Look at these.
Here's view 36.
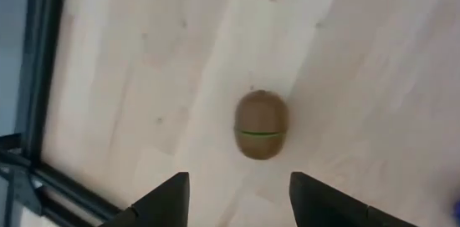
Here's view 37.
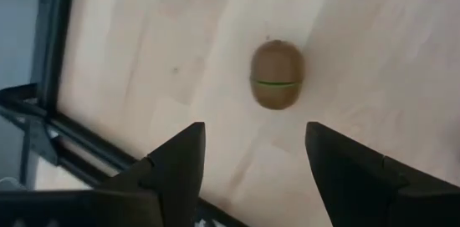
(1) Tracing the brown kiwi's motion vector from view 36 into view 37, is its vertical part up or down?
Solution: up
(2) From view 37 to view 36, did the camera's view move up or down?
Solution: up
